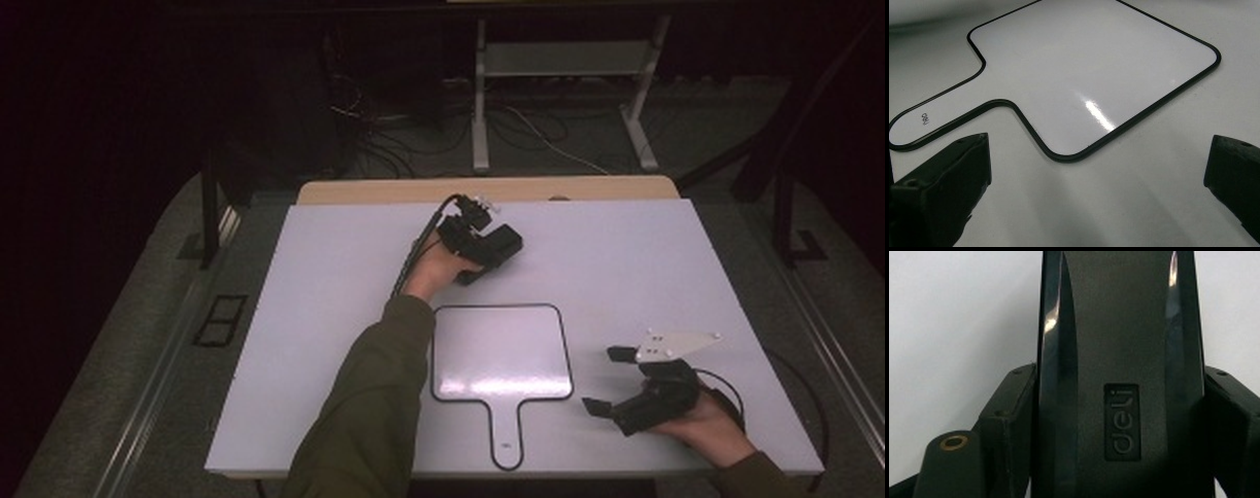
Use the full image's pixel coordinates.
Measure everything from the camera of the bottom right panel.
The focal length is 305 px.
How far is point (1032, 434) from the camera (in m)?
0.077
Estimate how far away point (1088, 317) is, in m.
0.085
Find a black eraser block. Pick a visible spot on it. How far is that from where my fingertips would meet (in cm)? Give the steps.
Where the fingertips would meet: at (1115, 387), depth ≈ 11.4 cm
Black eraser block: at (1121, 389), depth ≈ 7.9 cm
Forward = object depth - fingertip depth = 7.9 - 11.4 = -3.5 cm
Right of the fingertips ≈ -0.1 cm
Down from the fingertips ≈ -0.2 cm
Straight-line distance = √(forward² + right² + down²) = √((-3.5)² + (-0.1)² + (-0.2)²) = 3.5 cm
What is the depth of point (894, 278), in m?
0.157
